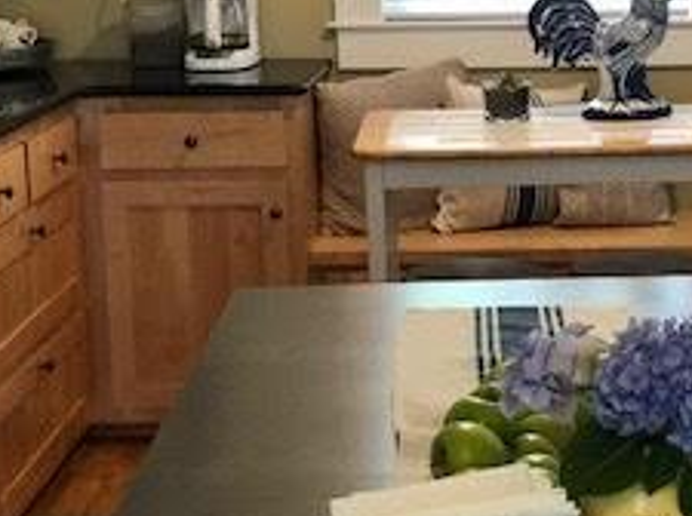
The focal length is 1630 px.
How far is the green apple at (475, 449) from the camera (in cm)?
134.2
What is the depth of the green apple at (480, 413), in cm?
140.4
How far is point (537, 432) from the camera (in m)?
1.36
